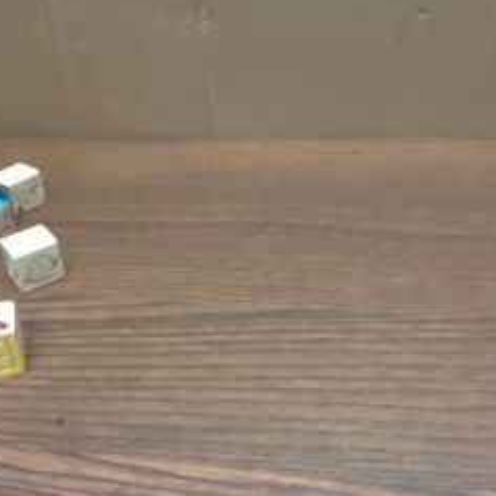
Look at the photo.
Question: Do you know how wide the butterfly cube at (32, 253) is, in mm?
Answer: 35

